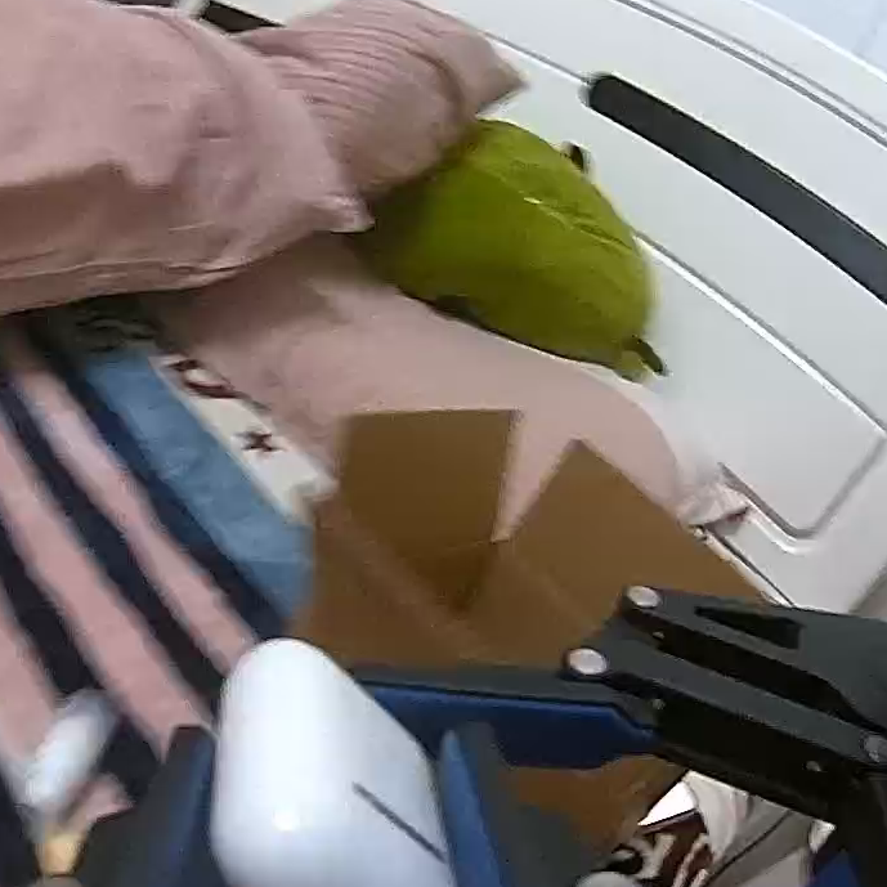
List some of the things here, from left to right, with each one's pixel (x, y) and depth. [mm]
1. white plastic tube: [70, 755], 311 mm
2. brown cardboard box: [413, 567], 377 mm
3. green plush pillow: [507, 234], 725 mm

